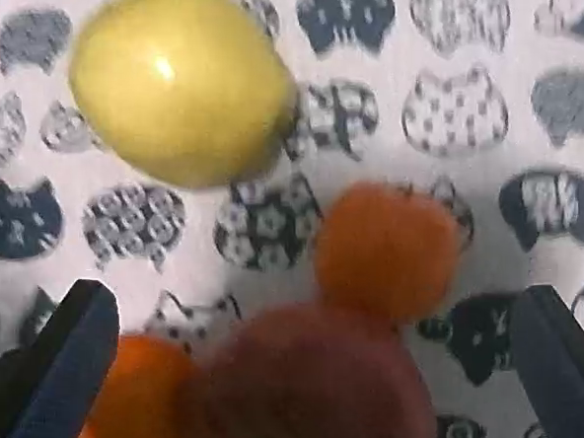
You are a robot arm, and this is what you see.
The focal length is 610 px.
(1) Which of the yellow fruit at column 177, row 78 or the red apple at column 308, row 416 would a right-to-left scan of the image pass over first?
Solution: the red apple
(2) Reading the scene right to left like a line of text, which comes first, the yellow fruit at column 177, row 78 or the red apple?
Solution: the red apple
